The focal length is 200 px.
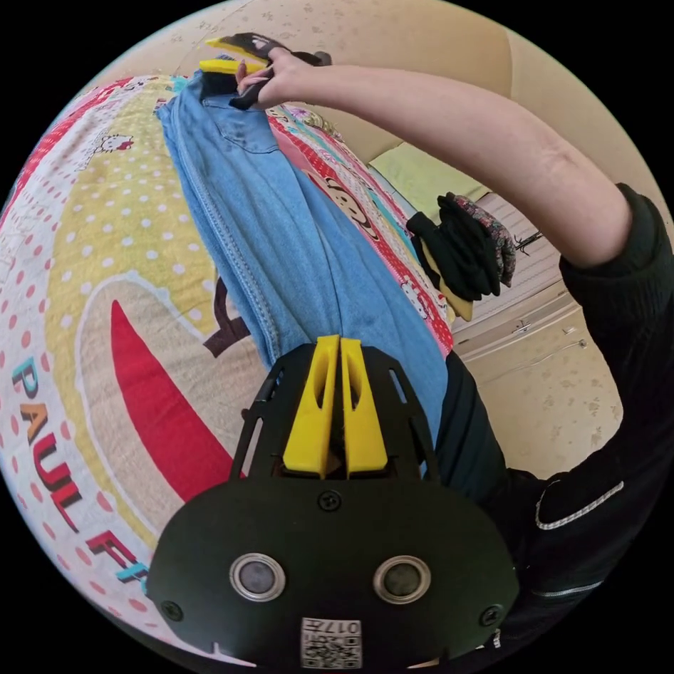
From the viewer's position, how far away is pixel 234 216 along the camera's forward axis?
0.169 metres

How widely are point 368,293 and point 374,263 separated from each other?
0.095 meters

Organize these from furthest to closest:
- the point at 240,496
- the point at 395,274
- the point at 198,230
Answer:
the point at 395,274 > the point at 198,230 > the point at 240,496

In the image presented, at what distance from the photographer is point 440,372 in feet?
1.096

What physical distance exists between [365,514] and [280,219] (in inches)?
10.42

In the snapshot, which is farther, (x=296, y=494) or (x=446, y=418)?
(x=446, y=418)

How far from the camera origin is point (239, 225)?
16.9 centimetres

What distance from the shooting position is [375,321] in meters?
0.251

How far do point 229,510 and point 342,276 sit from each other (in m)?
0.242

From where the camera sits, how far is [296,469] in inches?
2.32

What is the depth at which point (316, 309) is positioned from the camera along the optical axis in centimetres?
20.3

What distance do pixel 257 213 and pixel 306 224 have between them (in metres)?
0.069

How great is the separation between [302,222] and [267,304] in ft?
0.484

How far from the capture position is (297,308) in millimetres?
189

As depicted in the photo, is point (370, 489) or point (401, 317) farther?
point (401, 317)

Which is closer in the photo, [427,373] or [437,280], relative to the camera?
[427,373]

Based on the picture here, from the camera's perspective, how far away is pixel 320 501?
0.045 m

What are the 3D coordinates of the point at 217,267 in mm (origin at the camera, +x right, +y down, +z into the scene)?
(-105, -62, 153)

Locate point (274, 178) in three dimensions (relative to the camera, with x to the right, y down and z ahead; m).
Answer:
(-0.096, -0.244, 0.245)

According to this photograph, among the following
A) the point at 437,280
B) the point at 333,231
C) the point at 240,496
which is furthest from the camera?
the point at 437,280

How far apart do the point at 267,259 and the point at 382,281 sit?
0.197 metres

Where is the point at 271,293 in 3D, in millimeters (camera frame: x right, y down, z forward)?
(-55, -36, 162)

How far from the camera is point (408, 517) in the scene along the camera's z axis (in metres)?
0.039
